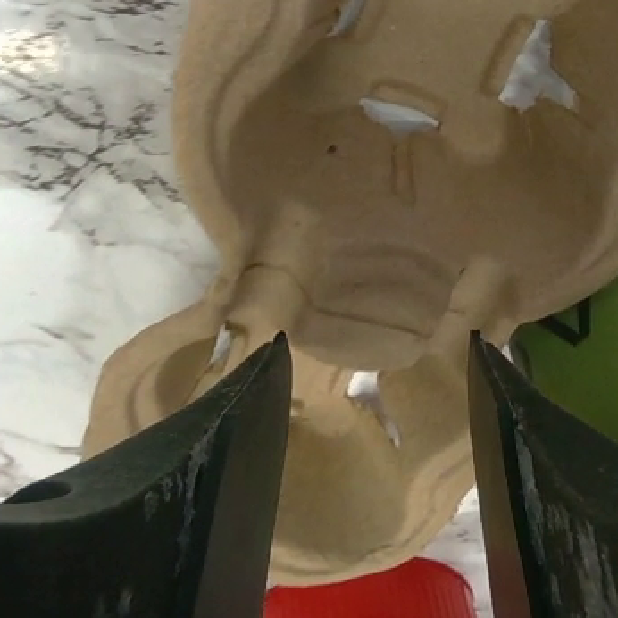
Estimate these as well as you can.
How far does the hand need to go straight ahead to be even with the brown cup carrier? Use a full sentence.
The along-axis distance from the fingertips to the brown cup carrier works out to 3.3 centimetres.
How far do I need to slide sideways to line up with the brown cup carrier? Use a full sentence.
The side-to-side move that centers the gripper on the brown cup carrier is 0.4 centimetres right.
